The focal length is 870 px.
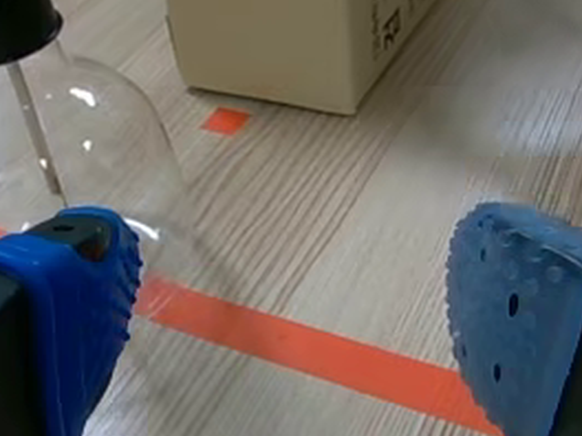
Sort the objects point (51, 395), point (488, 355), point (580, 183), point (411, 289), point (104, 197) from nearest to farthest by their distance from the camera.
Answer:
point (51, 395), point (488, 355), point (104, 197), point (411, 289), point (580, 183)

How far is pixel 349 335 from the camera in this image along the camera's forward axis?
31.7 cm

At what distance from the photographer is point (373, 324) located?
0.321m

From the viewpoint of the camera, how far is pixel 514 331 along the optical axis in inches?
4.88

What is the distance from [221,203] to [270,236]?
3.3 cm

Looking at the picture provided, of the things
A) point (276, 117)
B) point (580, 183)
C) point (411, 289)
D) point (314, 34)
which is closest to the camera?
point (411, 289)

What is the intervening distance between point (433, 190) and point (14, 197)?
175 millimetres

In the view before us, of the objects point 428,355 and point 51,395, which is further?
point 428,355

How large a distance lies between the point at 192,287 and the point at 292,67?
12.5 cm

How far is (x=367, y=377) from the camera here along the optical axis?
30.3cm

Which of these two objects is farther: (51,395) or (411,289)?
(411,289)

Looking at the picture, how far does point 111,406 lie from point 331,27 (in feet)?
0.623

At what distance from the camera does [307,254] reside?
352mm

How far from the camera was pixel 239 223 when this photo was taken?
0.371 metres

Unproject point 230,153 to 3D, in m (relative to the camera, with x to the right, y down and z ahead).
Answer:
(-0.029, -0.031, 0.408)

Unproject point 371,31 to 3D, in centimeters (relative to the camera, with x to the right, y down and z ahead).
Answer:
(3.7, -8.7, 40.9)

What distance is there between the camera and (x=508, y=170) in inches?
14.79

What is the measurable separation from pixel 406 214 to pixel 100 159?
0.133m

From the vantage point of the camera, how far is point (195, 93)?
0.451 m

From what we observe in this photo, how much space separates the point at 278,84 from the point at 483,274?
0.982 ft

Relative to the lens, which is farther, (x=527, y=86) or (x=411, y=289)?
(x=527, y=86)

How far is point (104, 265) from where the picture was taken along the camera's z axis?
125mm

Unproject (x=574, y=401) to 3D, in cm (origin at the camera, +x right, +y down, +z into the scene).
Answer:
(3.6, 2.3, 11.3)
